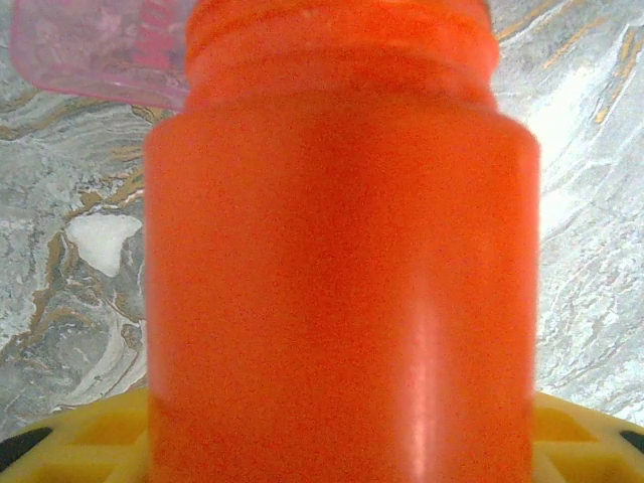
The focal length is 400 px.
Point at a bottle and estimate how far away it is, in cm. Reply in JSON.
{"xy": [342, 262], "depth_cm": 4.5}
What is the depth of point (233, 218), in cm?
4.7
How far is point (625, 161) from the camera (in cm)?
11.2
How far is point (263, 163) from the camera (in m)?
0.046
